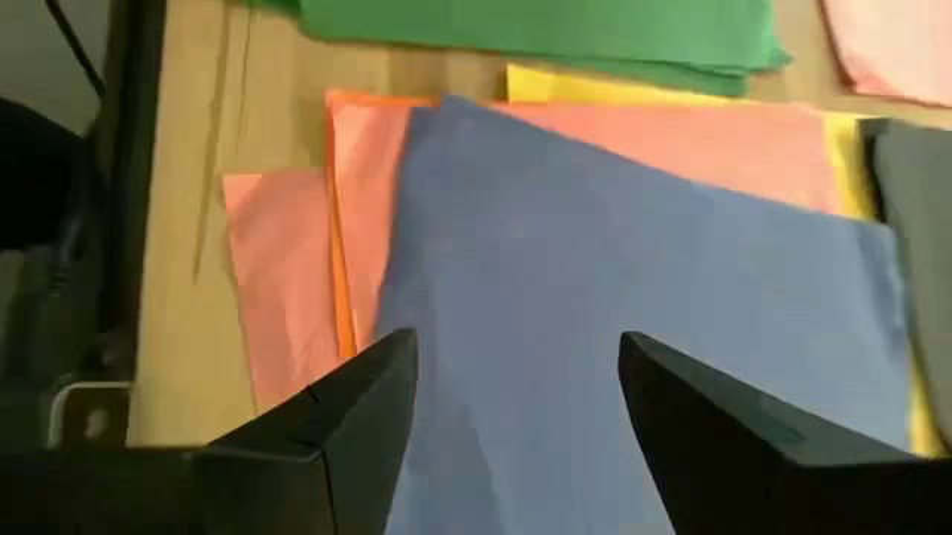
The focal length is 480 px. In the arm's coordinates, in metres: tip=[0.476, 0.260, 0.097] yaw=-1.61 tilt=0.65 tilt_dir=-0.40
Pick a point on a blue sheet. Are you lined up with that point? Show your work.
Blue sheet: at (567, 247)
Going straight down, the gripper lands at: (441, 368)
Error right in the picture ≈ 0.061 m
Error up in the picture ≈ 0.058 m
Picture right, in the arm's axes = (cos(yaw), sin(yaw)) = (cos(-1.61), sin(-1.61)) = (-0.039, -0.999)
Picture up, in the arm's axes = (-sin(yaw), cos(yaw)) = (0.999, -0.039)
Move = error right * picture right + error up * picture up = 0.061 * (-0.039, -0.999) + 0.058 * (0.999, -0.039) = (0.056, -0.063) m
Goal = tip + move = (0.476, 0.260) + (0.056, -0.063) = (0.532, 0.197) m
Length of the move = sqrt(0.056^2 + (-0.063)^2) = 0.084 m
Lined up (within 0.02 m)? 0.084 >= 0.02, so no
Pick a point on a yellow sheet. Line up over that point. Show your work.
Yellow sheet: at (537, 86)
Going straight down, the gripper lands at: (441, 368)
Error right in the picture ≈ 0.048 m
Error up in the picture ≈ 0.144 m
Picture right, in the arm's axes = (cos(yaw), sin(yaw)) = (cos(-1.61), sin(-1.61)) = (-0.039, -0.999)
Picture up, in the arm's axes = (-sin(yaw), cos(yaw)) = (0.999, -0.039)
Move = error right * picture right + error up * picture up = 0.048 * (-0.039, -0.999) + 0.144 * (0.999, -0.039) = (0.142, -0.054) m
Goal = tip + move = (0.476, 0.260) + (0.142, -0.054) = (0.618, 0.206) m
Length of the move = sqrt(0.142^2 + (-0.054)^2) = 0.152 m
Lined up already (within 0.02 m)? 0.152 >= 0.02, so no
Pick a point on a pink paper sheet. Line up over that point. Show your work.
Pink paper sheet: at (890, 31)
Going straight down, the gripper lands at: (441, 368)
Error right in the picture ≈ 0.331 m
Error up in the picture ≈ 0.245 m
Picture right, in the arm's axes = (cos(yaw), sin(yaw)) = (cos(-1.61), sin(-1.61)) = (-0.039, -0.999)
Picture up, in the arm's axes = (-sin(yaw), cos(yaw)) = (0.999, -0.039)
Move = error right * picture right + error up * picture up = 0.331 * (-0.039, -0.999) + 0.245 * (0.999, -0.039) = (0.232, -0.340) m
Goal = tip + move = (0.476, 0.260) + (0.232, -0.340) = (0.708, -0.080) m
Length of the move = sqrt(0.232^2 + (-0.340)^2) = 0.412 m
Lined up already (within 0.02 m)? 0.412 >= 0.02, so no
